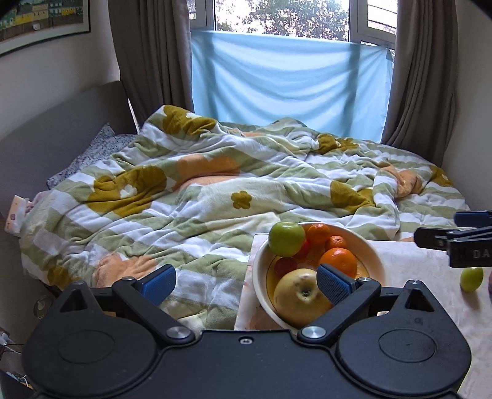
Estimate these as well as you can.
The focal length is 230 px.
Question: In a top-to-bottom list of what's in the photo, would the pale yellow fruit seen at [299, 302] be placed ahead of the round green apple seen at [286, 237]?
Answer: no

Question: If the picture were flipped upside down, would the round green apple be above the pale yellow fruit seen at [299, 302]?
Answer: no

